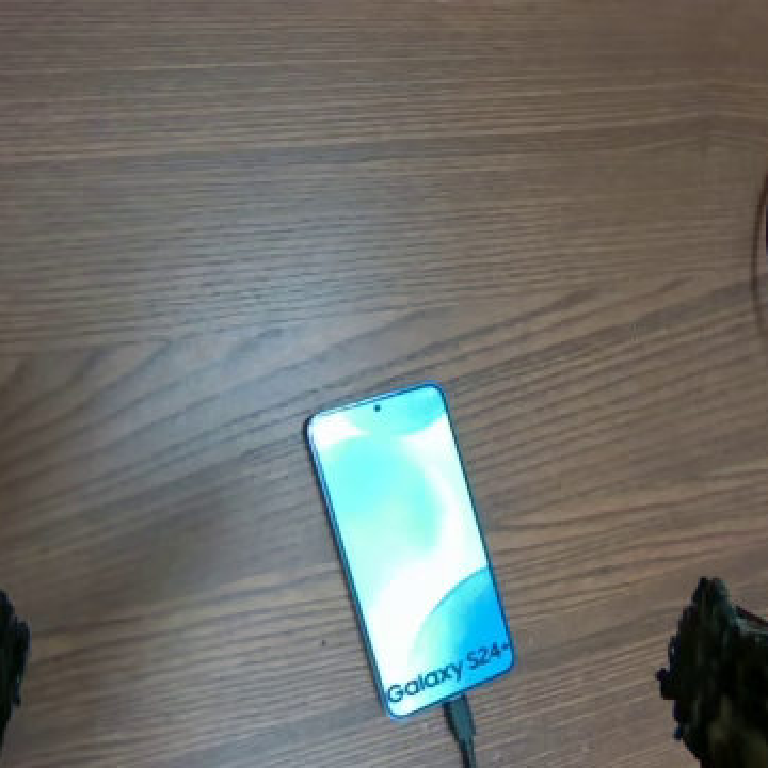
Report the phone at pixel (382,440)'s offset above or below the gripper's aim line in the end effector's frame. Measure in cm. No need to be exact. 11 down
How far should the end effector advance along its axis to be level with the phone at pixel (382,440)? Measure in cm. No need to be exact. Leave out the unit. 23
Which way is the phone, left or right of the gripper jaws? right
